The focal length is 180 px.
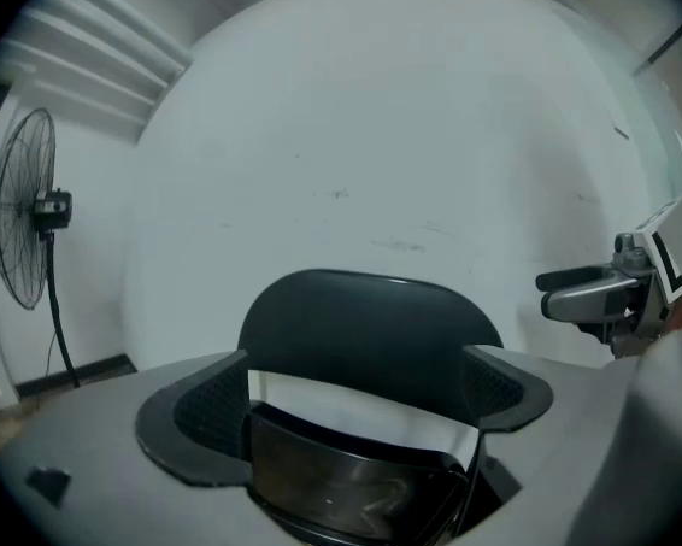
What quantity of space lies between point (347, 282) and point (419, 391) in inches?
7.50

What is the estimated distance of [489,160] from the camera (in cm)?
21.8

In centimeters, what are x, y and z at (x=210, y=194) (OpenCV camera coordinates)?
(-34.3, -19.8, 39.7)

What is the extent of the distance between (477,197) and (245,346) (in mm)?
469

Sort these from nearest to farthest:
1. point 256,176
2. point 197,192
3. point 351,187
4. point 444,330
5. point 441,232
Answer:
point 444,330 < point 441,232 < point 351,187 < point 256,176 < point 197,192

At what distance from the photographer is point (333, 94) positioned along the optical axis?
0.949 ft

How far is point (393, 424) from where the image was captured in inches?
11.27

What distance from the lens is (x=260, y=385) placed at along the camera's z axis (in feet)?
1.221

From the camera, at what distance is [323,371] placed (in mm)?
263

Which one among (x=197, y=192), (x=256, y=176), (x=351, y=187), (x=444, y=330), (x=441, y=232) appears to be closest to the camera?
(x=444, y=330)

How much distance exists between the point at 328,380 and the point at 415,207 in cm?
30.3

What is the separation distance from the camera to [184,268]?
0.440 m

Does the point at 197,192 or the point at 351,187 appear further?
the point at 197,192

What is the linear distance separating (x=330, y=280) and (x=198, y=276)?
0.389m

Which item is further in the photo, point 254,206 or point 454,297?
point 254,206

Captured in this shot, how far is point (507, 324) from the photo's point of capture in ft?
0.740

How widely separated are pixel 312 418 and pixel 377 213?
1.416 feet

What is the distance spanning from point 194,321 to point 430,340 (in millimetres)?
575

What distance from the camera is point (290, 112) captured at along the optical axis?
1.049ft

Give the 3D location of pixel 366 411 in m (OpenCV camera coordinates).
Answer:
(0.045, 0.264, 0.300)

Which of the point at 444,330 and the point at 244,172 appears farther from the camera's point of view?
the point at 244,172

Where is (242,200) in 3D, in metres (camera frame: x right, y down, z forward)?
(-0.219, -0.157, 0.362)

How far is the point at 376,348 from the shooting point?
9.57 inches
